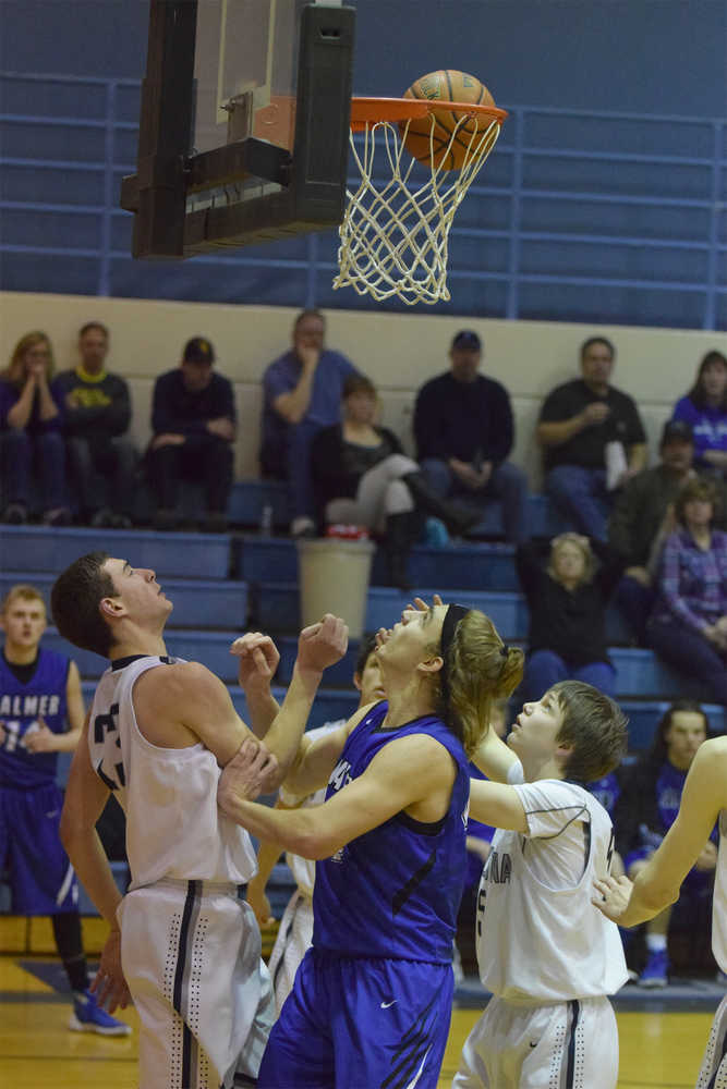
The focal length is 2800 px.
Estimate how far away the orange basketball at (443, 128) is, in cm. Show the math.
Opposite edges: (447, 70), (447, 171)
Actual size ≈ 31.7 cm
Size in the image = 171 - 70 = 101 px
Depth = focal length · actual size / size in the image = 2800 · 31.7 / 101 = 878.8 cm
